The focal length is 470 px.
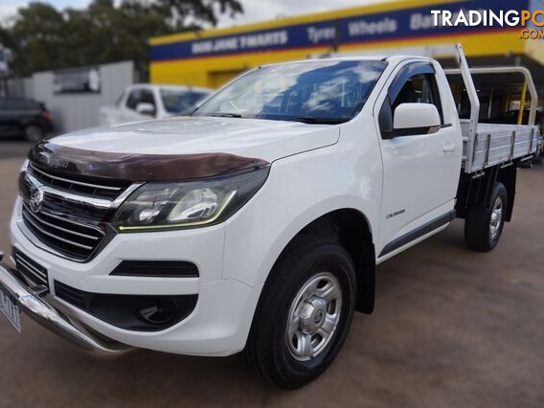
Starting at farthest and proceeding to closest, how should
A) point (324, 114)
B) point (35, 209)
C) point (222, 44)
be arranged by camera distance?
point (222, 44) > point (324, 114) > point (35, 209)

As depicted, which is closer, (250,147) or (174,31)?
(250,147)

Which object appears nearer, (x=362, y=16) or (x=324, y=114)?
(x=324, y=114)

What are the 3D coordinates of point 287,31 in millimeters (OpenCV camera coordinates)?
(523, -5705, 15464)

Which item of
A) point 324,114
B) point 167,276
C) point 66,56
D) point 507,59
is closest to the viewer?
point 167,276

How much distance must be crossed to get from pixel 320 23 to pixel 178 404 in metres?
14.1

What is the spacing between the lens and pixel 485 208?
4557mm

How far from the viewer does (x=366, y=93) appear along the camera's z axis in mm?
2926

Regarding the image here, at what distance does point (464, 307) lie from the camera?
3.57 metres

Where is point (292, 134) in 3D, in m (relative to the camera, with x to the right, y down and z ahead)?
(0.10, -0.34, 2.32)

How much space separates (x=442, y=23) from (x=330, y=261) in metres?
11.3

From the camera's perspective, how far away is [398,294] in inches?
150

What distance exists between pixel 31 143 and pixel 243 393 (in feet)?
57.3

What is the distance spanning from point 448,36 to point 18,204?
39.2ft

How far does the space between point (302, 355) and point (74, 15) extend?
31.7 meters

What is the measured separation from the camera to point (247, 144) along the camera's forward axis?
214 centimetres

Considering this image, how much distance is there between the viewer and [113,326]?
198 cm

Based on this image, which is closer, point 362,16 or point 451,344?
point 451,344

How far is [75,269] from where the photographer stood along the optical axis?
202cm

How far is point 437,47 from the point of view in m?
8.20

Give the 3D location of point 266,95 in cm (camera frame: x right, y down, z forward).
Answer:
(-4, -78, 335)

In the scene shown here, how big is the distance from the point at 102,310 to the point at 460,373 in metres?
2.00

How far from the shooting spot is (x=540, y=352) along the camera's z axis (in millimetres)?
2926
